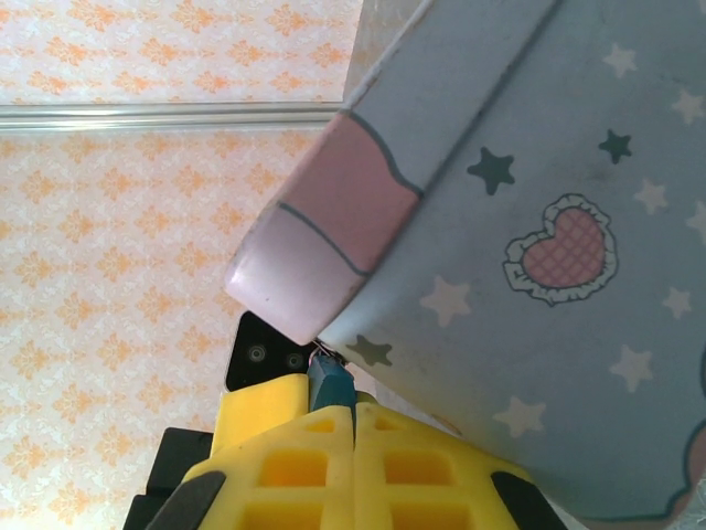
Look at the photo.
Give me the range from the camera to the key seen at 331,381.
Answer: 10.6 centimeters
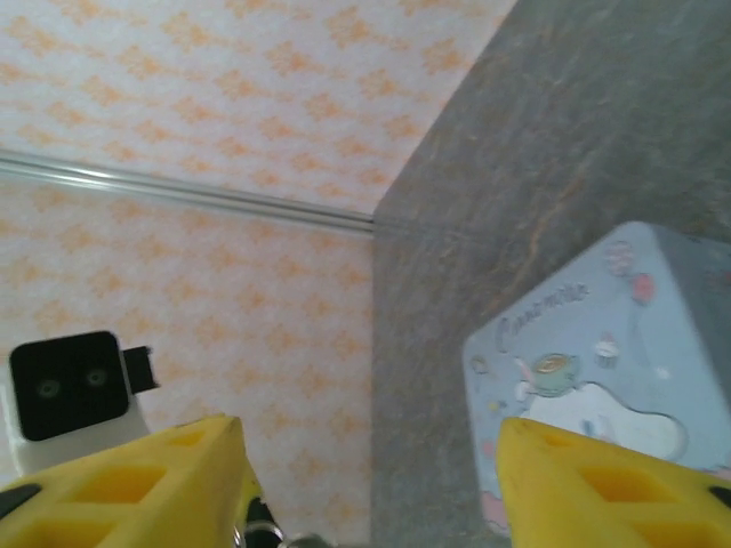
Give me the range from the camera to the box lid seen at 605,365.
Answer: 20.8 centimeters
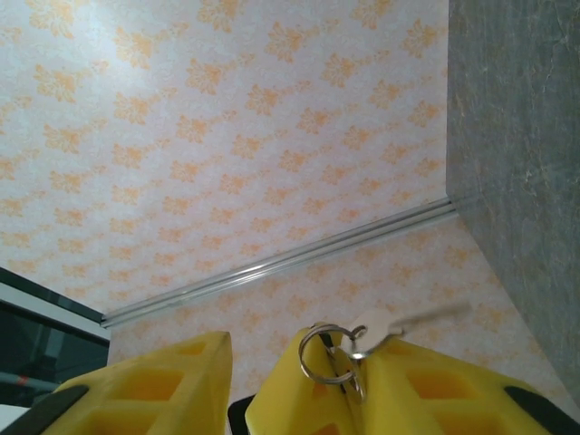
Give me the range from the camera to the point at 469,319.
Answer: 68.9 centimeters
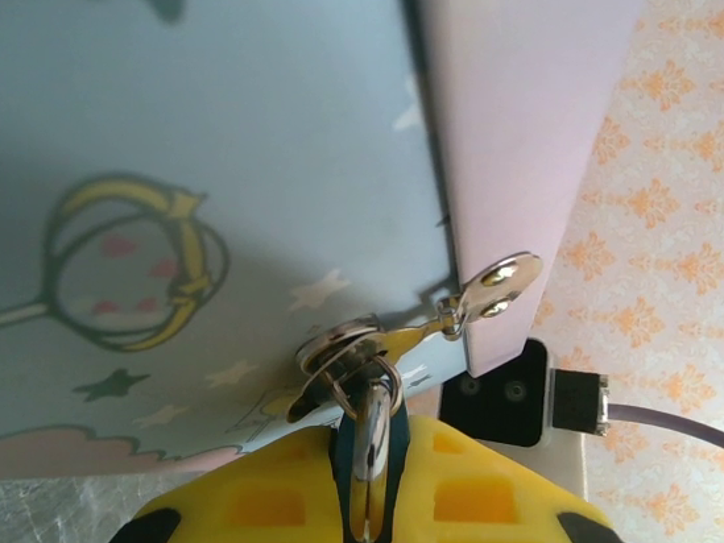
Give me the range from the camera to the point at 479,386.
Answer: 20.8 centimeters
